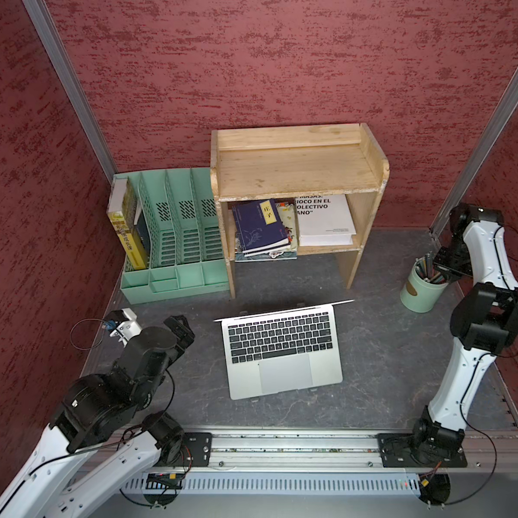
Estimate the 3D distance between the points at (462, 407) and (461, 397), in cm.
2.3
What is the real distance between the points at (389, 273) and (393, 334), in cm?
23.6
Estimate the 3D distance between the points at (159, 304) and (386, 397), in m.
0.728
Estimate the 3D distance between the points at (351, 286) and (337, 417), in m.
0.409
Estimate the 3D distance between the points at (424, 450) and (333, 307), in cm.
37.5
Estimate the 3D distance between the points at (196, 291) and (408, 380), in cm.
69.1
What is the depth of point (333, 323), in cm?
85.3
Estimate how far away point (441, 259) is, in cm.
84.6
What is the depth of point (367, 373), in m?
0.882
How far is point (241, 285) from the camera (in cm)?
106.2
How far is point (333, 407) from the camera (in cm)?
82.2
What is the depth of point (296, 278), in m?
1.085
